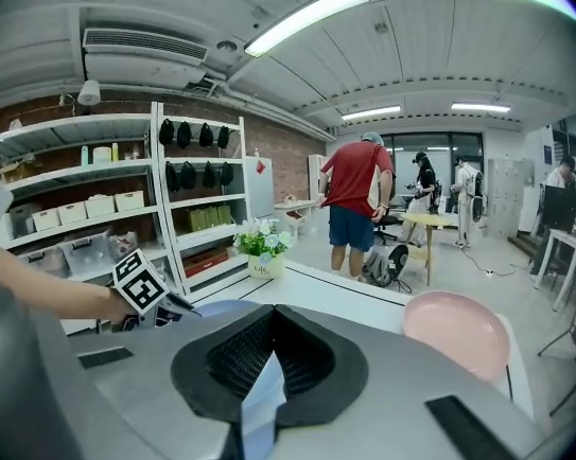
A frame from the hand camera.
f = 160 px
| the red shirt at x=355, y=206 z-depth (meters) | 1.3 |
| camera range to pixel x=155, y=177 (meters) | 1.1 |
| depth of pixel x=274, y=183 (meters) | 3.3 |
